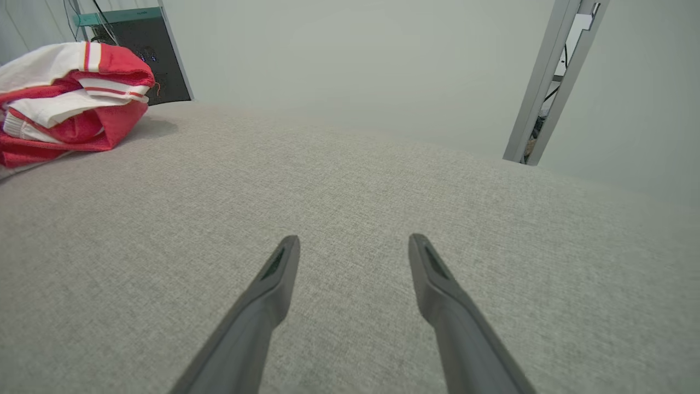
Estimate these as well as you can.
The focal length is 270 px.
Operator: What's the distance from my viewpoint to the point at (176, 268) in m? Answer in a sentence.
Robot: The depth is 0.151 meters.
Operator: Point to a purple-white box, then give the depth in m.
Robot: I can't tell, because I don't see any purple-white box.
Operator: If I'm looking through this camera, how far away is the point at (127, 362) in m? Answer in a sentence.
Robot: The point at (127, 362) sits about 0.111 meters away.
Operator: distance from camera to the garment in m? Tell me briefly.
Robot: Maybe 0.259 meters.
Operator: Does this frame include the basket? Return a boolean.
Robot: False
